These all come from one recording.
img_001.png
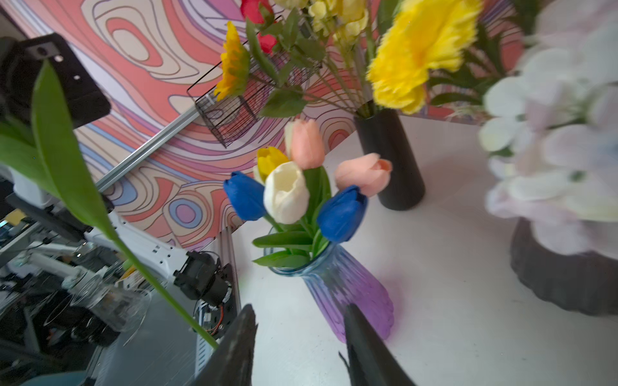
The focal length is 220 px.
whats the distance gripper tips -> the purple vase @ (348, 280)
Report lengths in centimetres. about 20.7 cm
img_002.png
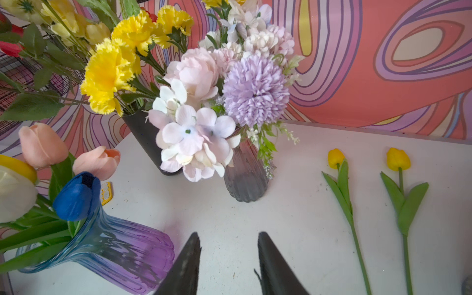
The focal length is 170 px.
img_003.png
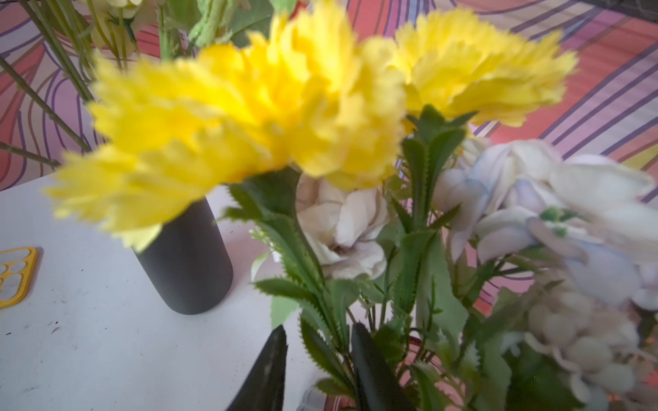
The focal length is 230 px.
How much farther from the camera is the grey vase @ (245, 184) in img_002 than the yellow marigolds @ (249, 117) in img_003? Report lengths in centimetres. 30.0 cm
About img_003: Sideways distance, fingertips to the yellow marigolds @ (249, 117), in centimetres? left 1.7 cm
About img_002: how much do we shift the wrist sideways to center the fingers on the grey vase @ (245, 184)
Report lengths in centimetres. right 3.5 cm
